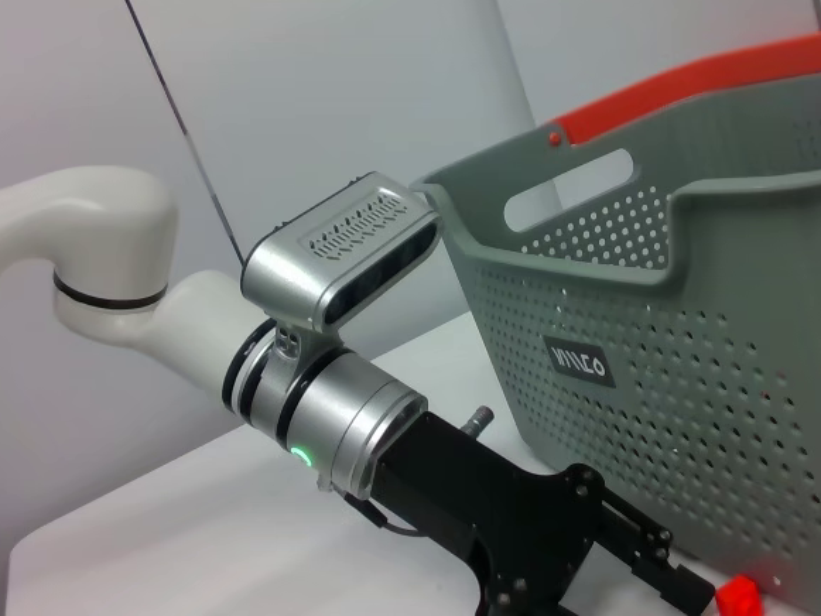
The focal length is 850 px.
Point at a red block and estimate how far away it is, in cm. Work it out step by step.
Pixel: (738, 596)
Opposite edges: (715, 595), (760, 595)
Size in the image = 760 - 715 = 45 px
Physical size ~ 1.9 cm
Depth = focal length * physical size / size in the image = 850 * 1.9 / 45 = 35.9 cm
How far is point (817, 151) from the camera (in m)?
0.552
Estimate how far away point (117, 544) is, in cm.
67.5
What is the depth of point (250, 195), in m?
0.847
